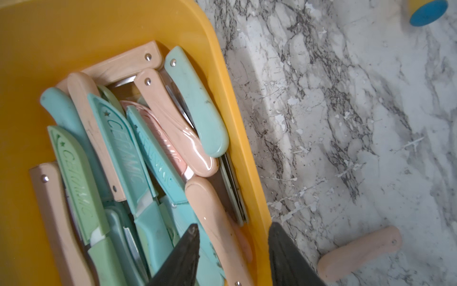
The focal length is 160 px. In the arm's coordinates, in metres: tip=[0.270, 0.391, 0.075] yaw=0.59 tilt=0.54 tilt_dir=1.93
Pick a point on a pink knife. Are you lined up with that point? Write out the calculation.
Pink knife: pixel (210, 210)
Where the gripper would land: (225, 213)
Offset right in the picture ~ -0.013 m
Offset up in the picture ~ 0.003 m
Picture right, in the arm's axes = (cos(yaw), sin(yaw)) = (cos(0.59), sin(0.59)) = (0.831, 0.556)
Picture up, in the arm's axes = (-sin(yaw), cos(yaw)) = (-0.556, 0.831)
Move = offset right * picture right + offset up * picture up = -0.013 * (0.831, 0.556) + 0.003 * (-0.556, 0.831) = (-0.012, -0.005) m
New position = tip + move = (0.270, 0.391) + (-0.012, -0.005) = (0.258, 0.386) m
Length of the move = sqrt((-0.012)**2 + (-0.005)**2) = 0.013 m
Lined up (within 0.02 m)? 0.013 < 0.02, so yes
